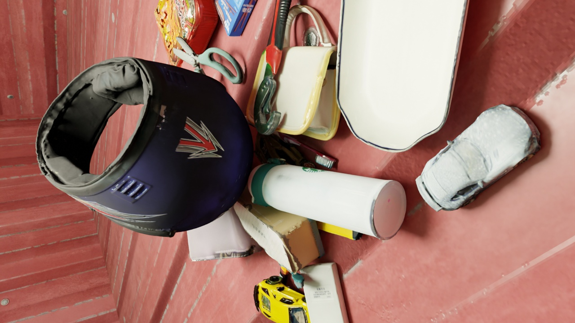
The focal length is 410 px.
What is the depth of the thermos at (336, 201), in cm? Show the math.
Opposite edges: (248, 188), (405, 212)
Real span across the view ≈ 20.5 cm
Apparent span = √((405 − 248)² + (212 − 188)²) = 159 px
Distance = focal length × real span ÷ apparent span = 410 × 20.5 ÷ 159 = 52.9 cm
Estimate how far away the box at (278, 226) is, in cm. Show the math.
Opposite edges: (241, 195), (322, 255)
Real span across the view ≈ 15.6 cm
Apparent span = √((322 − 241)² + (255 − 195)²) = 101 px
Distance = focal length × real span ÷ apparent span = 410 × 15.6 ÷ 101 = 63.3 cm
